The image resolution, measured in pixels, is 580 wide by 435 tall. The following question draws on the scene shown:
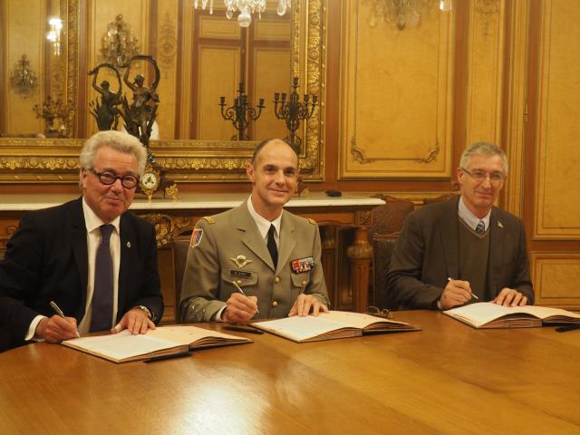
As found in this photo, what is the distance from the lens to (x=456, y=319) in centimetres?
240

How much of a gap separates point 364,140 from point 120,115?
1.76 metres

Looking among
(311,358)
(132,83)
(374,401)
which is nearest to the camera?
(374,401)

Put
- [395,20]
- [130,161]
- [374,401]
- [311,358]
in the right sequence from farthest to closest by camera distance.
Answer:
1. [395,20]
2. [130,161]
3. [311,358]
4. [374,401]

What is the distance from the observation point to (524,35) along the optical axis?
18.7 ft

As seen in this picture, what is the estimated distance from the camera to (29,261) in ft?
7.47

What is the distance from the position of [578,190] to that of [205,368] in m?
4.73

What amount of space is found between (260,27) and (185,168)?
108 centimetres

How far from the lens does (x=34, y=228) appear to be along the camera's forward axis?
229cm

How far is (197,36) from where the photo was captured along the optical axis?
493cm

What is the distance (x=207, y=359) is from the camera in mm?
1859

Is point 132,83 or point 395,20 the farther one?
point 395,20

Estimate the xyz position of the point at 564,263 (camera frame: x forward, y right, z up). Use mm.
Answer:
(5863, 2059, -344)

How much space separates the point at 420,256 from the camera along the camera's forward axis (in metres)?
2.92

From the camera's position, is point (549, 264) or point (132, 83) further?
point (549, 264)

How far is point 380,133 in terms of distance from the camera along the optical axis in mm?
5465

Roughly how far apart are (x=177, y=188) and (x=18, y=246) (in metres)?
2.38

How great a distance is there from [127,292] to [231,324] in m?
0.38

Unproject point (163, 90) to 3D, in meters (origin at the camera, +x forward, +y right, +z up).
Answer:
(4.84, -0.78, 0.79)

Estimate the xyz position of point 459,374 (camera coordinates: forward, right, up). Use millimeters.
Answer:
(1759, 381, -354)

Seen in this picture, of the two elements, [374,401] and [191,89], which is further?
[191,89]

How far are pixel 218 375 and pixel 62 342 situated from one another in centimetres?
48

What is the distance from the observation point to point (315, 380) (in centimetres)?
169
